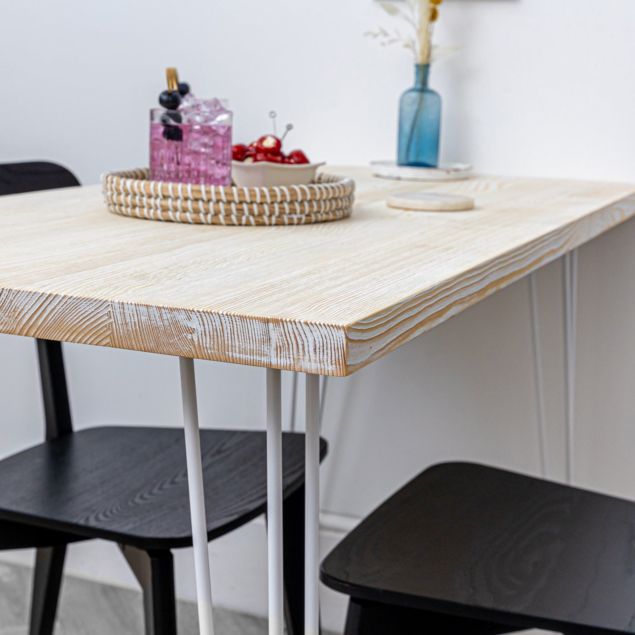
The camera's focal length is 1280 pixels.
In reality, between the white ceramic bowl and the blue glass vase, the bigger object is the blue glass vase.
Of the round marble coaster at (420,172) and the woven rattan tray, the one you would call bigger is the woven rattan tray.
